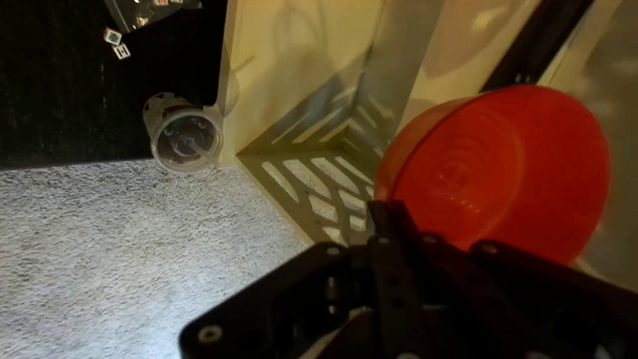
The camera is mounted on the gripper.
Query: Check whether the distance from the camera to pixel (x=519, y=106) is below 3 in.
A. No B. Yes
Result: A
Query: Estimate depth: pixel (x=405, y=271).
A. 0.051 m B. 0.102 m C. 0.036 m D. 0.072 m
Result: B
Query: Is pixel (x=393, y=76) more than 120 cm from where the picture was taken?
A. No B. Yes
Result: A
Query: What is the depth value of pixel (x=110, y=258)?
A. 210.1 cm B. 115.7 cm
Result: B
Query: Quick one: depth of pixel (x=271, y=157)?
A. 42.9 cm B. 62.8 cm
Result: B
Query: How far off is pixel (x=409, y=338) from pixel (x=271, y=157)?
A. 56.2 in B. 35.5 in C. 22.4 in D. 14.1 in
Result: C
